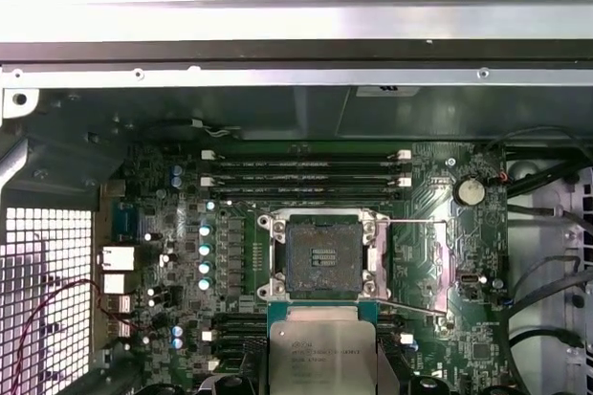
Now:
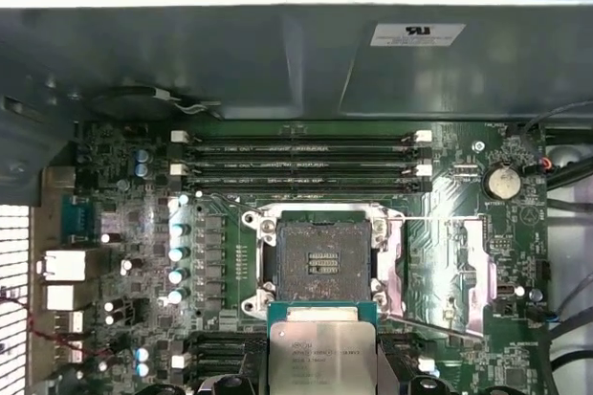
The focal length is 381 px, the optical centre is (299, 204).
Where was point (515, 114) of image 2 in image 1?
[480, 136]
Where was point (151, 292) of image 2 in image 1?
[184, 280]
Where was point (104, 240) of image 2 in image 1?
[147, 238]
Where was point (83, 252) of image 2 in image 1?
[132, 248]
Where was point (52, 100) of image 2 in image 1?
[115, 130]
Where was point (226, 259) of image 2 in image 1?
[244, 254]
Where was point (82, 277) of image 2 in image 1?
[132, 268]
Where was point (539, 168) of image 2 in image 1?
[499, 180]
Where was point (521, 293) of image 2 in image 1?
[484, 281]
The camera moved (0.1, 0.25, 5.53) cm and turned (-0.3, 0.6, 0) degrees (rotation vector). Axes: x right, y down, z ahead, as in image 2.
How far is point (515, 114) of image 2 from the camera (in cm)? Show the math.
In image 1: (480, 136)
Lens distortion: small
With the camera's turn undone = (480, 136) rotated by (0.3, -0.6, 0) degrees = (475, 134)
Parallax in x = 475 - 515 = -40 px
Pixels from centre = 475 - 299 = 176 px
Depth = (focal length * move right - pixels from centre * move ahead) / parallax = (381 * 0.1 - 176 * 5.53) / (-40) = (38.1 - 973.28) / (-40) = -935.18 / (-40) = 23.4 cm
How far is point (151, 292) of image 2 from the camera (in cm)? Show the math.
In image 1: (184, 280)
Lens distortion: small
With the camera's turn undone = (184, 280) rotated by (0.3, -0.6, 0) degrees = (180, 278)
Parallax in x = 180 - 151 = 29 px
Pixels from centre = 180 - 299 = -119 px
Depth = (focal length * move right - pixels from centre * move ahead) / parallax = (381 * 0.1 - (-119) * 5.53) / 29 = (38.1 - (-658.07)) / 29 = 696.17 / 29 = 24.0 cm
